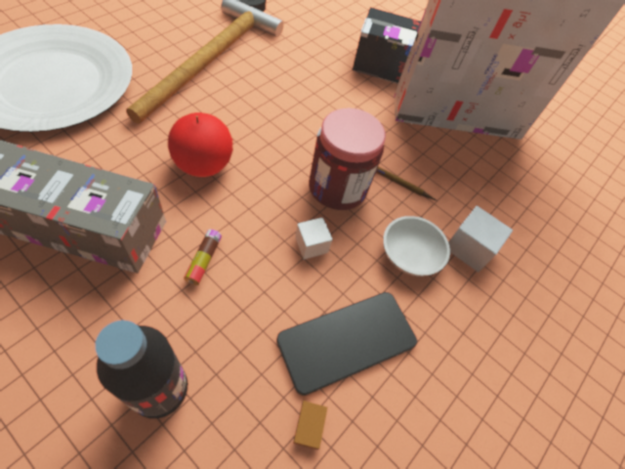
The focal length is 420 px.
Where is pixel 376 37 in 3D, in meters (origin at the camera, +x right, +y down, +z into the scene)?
(0.097, -0.300, 0.643)

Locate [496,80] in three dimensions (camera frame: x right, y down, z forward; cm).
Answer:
(25.1, -21.0, 57.6)

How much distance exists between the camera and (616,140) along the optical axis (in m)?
0.691

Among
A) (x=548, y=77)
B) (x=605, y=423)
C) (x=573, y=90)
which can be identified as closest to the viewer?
(x=605, y=423)

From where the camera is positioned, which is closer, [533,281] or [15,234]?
[15,234]

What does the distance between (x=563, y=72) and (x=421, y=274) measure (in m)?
0.341

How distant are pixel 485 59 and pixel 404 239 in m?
0.260

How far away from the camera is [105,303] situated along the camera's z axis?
17.55 inches

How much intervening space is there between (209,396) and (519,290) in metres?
0.380

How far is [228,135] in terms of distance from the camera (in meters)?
0.516

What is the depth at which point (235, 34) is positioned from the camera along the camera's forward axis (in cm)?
68.3

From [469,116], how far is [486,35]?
131 mm

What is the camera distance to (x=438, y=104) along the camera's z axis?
24.25 inches

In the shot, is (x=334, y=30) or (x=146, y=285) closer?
(x=146, y=285)

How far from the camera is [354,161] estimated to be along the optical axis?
0.467 meters

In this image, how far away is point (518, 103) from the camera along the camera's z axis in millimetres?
604

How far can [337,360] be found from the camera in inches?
17.17
